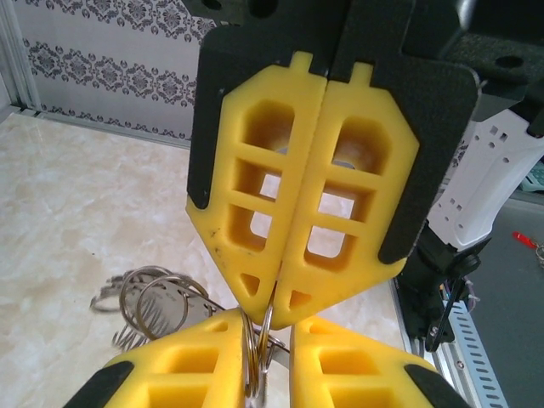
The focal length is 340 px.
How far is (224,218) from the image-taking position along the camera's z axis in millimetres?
78

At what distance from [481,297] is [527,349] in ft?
0.299

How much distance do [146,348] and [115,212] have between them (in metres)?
0.491

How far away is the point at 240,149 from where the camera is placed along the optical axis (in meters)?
0.072

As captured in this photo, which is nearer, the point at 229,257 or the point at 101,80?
the point at 229,257

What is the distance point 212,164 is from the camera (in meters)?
0.074

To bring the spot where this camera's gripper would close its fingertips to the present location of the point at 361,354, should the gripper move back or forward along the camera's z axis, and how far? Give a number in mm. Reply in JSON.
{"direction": "back", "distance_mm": 22}

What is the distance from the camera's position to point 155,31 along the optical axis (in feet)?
1.961

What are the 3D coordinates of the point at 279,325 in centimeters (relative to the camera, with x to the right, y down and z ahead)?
(0.3, 3.0, 8.5)

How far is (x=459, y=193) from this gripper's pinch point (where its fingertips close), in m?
0.366

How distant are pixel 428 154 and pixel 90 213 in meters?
0.534

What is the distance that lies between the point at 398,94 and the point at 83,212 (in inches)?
21.06

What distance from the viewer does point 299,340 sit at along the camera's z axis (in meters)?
0.074

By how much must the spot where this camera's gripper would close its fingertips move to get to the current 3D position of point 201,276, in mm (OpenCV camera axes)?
(-91, 64, 377)

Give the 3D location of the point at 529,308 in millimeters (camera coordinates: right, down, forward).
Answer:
(447, 172, 560)

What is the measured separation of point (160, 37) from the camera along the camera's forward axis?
606mm

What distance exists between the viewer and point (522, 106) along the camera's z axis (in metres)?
0.284

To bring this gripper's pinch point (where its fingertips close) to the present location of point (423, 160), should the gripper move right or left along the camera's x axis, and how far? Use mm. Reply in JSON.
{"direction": "right", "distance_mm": 29}

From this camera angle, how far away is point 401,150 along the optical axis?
0.208 ft

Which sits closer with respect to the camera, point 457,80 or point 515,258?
point 457,80

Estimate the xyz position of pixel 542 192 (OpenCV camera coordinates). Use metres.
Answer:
(0.703, -0.036, 0.841)

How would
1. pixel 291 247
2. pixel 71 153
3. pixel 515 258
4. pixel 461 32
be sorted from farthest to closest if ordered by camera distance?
pixel 515 258
pixel 71 153
pixel 291 247
pixel 461 32

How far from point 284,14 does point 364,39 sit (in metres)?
0.016

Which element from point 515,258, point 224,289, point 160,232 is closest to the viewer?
point 224,289

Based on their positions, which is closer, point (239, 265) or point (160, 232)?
point (239, 265)

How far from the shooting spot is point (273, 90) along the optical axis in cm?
6.6
